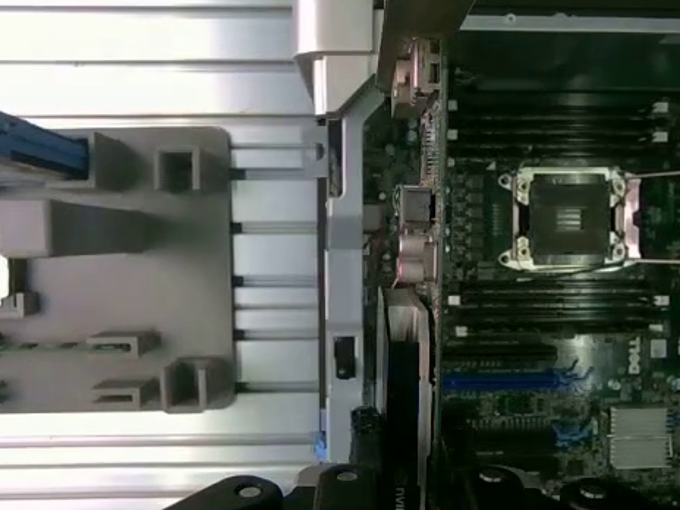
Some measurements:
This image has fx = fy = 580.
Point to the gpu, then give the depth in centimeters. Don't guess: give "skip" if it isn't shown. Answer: (406, 352), 14 cm
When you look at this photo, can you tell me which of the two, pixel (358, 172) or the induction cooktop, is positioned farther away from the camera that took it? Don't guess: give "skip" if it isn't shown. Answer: skip
